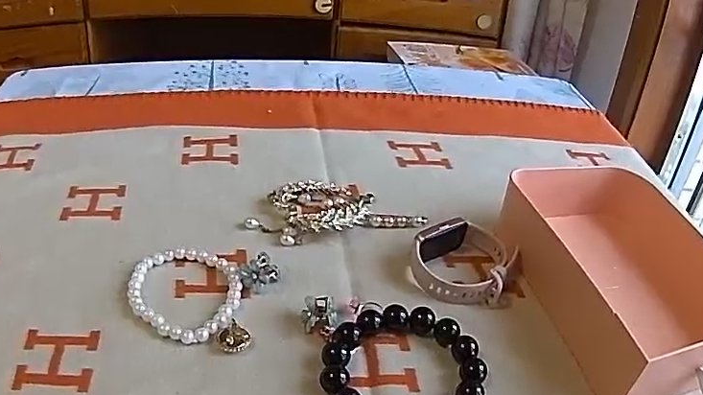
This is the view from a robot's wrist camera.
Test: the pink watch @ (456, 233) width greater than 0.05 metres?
yes

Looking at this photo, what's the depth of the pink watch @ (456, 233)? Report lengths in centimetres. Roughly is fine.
38 centimetres

